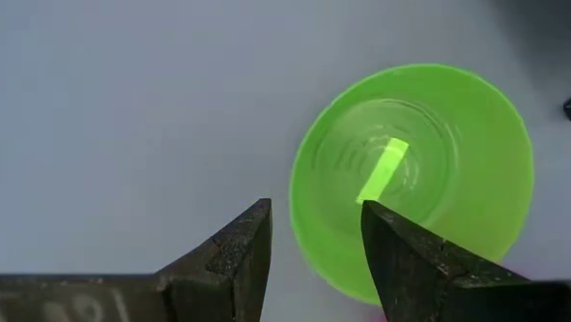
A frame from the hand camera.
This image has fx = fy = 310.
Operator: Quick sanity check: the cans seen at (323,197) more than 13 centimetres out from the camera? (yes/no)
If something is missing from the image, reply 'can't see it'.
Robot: can't see it
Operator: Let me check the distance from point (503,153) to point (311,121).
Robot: 9.6 centimetres
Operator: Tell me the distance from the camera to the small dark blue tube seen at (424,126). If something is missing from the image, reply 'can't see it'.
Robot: can't see it
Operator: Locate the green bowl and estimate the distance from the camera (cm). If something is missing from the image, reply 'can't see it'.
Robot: (420,177), 17.8 centimetres
